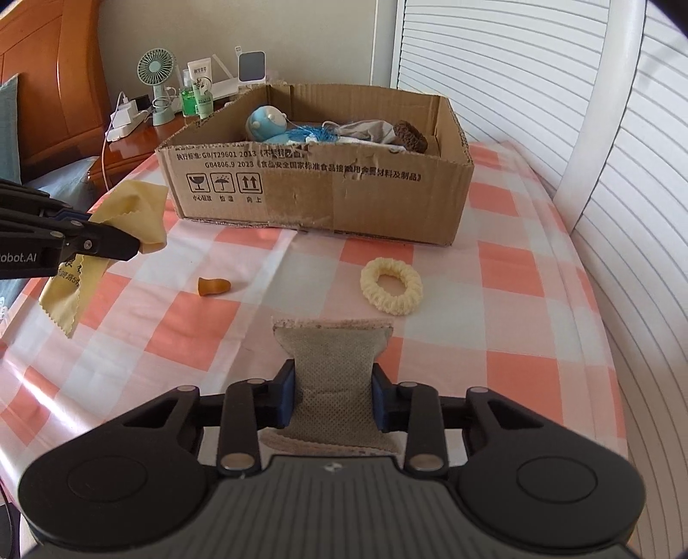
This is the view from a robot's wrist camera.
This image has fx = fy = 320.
[request] which is nearer, the grey fabric pouch at (333, 348) or the checked tablecloth at (516, 258)
Reply in plain English.
[reply] I'd say the grey fabric pouch.
[request] which is nearer, the cream scrunchie at (391, 286) or the spot at pixel (97, 269)
Reply in plain English.
[reply] I'd say the spot at pixel (97, 269).
[request] which is nearer, the cloth at (138, 207) or the open cardboard box at (327, 194)
Reply in plain English.
[reply] I'd say the cloth.
[request] which is nearer, the spot at pixel (147, 192) or the blue plush toy at (267, 123)
Reply in plain English.
[reply] I'd say the spot at pixel (147, 192).
[request] which is nearer, the spot at pixel (268, 411) or the spot at pixel (221, 68)
Reply in plain English.
[reply] I'd say the spot at pixel (268, 411).
